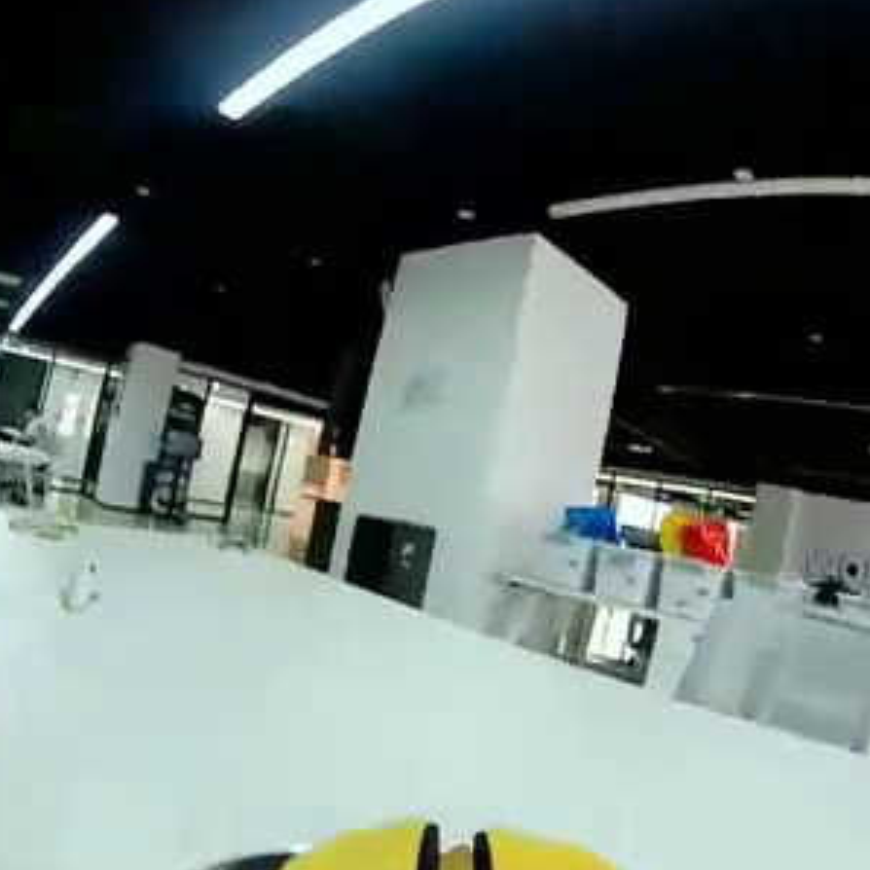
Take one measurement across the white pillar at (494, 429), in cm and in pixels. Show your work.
Actual size ≈ 137.9 cm
Endpoints: (367, 403), (601, 451)
Size in pixels = sqrt((601 - 367)^2 + (451 - 403)^2) = 239 px
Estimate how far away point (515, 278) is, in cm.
296.4
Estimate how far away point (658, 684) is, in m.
2.214
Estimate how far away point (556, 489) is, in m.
3.295
